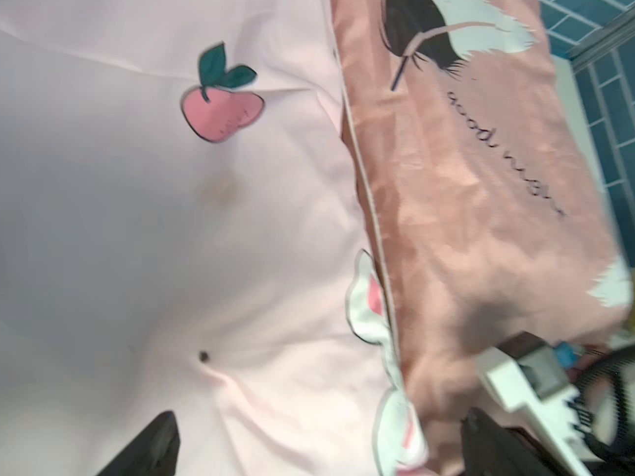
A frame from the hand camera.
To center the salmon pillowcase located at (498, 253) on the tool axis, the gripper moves 6 inches to the right and 3 inches down.
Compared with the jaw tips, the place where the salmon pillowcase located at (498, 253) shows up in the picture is higher.
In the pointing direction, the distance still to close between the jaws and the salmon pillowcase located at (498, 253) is 7 inches.
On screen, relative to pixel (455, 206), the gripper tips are lower.
